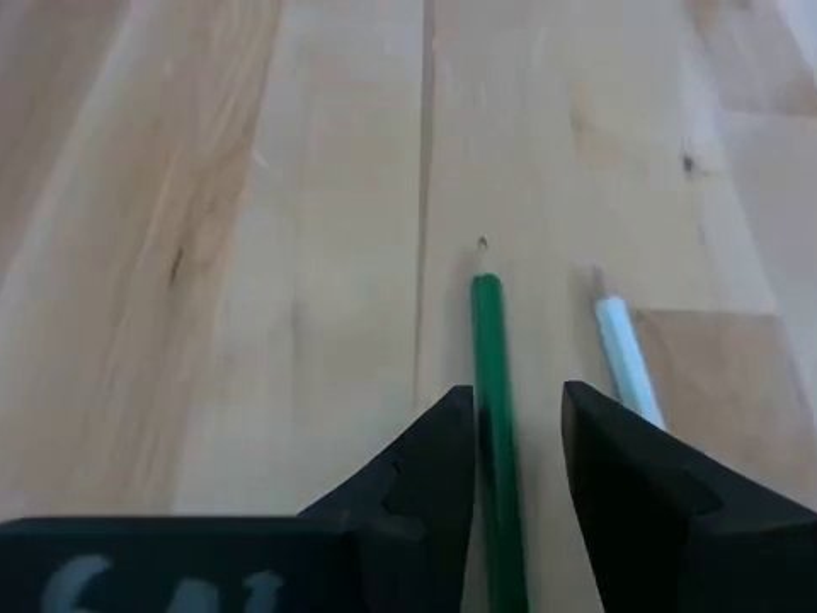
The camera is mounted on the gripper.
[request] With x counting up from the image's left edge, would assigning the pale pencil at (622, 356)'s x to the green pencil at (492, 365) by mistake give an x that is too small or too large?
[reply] too large
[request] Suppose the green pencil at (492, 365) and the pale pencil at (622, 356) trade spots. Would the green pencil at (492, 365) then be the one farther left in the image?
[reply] no
